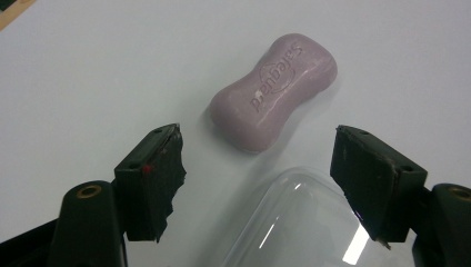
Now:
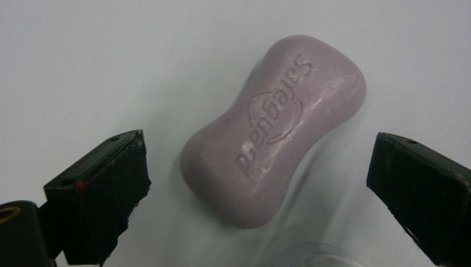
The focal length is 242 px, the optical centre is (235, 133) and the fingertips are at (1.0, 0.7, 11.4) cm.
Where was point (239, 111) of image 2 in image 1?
[254, 73]
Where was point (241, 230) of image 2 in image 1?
[251, 157]
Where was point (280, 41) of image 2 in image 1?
[283, 36]
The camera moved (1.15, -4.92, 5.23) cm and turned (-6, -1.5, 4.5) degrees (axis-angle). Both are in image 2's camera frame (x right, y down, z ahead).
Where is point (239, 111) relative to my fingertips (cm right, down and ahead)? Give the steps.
Match in image 1: (254, 73)
Lens distortion: small
With the camera's turn undone = (254, 73) rotated by (6, 1.5, -4.5) degrees = (255, 44)
Disparity in y = 44 - 111 = -67 px
Pixels from centre = 44 - 133 = -89 px
Depth = (focal length × move down - pixels from centre × move ahead) / disparity = (242 × (-4.92) - (-89) × 5.23) / (-67) = (-1190.64 - (-465.47)) / (-67) = -725.17 / (-67) = 10.8 cm
Right of the camera = (x - centre x) × depth / focal length = (239 - 235) × 10.8 / 242 = 0.2 cm
Down from the camera = (y - centre y) × depth / focal length = (111 - 133) × 10.8 / 242 = -1.0 cm
Offset = (right, down, depth) - fingertips = (0.2, -1.0, 10.8) - (1.0, 0.7, 11.4) = (-0.8, -1.7, -0.6) cm
Between the fingers? no
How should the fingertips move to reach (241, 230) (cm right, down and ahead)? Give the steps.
Match in image 1: (251, 157)
Lens distortion: small
With the camera's turn undone = (251, 157) rotated by (6, 1.5, -4.5) degrees = (258, 130)
Disparity in y = 130 - 230 = -100 px
Pixels from centre = 130 - 133 = -3 px
Depth = (focal length × move down - pixels from centre × move ahead) / disparity = (242 × (-4.92) - (-3) × 5.23) / (-100) = (-1190.64 - (-15.69)) / (-100) = -1174.95 / (-100) = 11.7 cm
Right of the camera = (x - centre x) × depth / focal length = (241 - 235) × 11.7 / 242 = 0.3 cm
Down from the camera = (y - centre y) × depth / focal length = (230 - 133) × 11.7 / 242 = 4.7 cm
Offset = (right, down, depth) - fingertips = (0.3, 4.7, 11.7) - (1.0, 0.7, 11.4) = (-0.7, 4.0, 0.3) cm
Between the fingers? no
